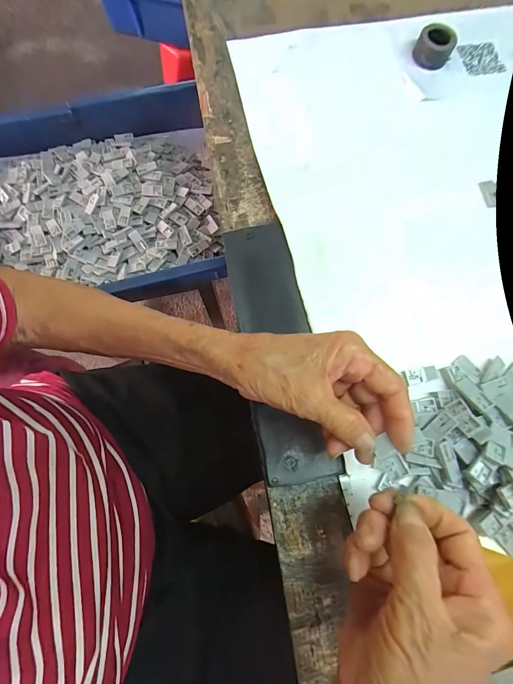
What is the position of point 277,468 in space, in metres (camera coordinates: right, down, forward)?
(0.016, 0.094, 0.238)

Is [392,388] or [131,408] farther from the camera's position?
[131,408]

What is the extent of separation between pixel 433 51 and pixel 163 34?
50.4 cm

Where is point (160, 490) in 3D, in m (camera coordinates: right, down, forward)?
(-0.101, 0.156, 0.336)

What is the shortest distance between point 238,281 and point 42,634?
0.294 m

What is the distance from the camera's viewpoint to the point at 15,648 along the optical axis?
0.579 ft

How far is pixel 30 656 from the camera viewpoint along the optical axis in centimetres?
18.1

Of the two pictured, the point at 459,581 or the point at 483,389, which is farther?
the point at 483,389

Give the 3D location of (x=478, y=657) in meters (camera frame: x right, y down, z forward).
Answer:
(0.096, 0.137, 0.139)

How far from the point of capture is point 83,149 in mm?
492

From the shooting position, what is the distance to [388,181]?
0.379 metres

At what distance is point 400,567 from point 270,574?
0.425 meters

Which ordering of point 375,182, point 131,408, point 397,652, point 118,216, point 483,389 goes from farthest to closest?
point 118,216
point 375,182
point 131,408
point 483,389
point 397,652

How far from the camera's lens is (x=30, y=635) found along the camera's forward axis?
0.185 metres

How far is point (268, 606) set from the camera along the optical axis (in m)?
0.464

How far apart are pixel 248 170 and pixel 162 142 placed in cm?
28.7

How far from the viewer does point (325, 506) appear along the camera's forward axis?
0.805 ft

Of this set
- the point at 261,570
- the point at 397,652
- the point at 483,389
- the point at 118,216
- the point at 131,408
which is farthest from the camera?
the point at 261,570

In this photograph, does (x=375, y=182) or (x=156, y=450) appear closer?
(x=156, y=450)

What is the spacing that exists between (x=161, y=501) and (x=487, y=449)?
0.980 feet

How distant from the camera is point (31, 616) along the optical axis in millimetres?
188

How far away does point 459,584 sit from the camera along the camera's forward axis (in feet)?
0.520

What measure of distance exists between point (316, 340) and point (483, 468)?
16.1 centimetres
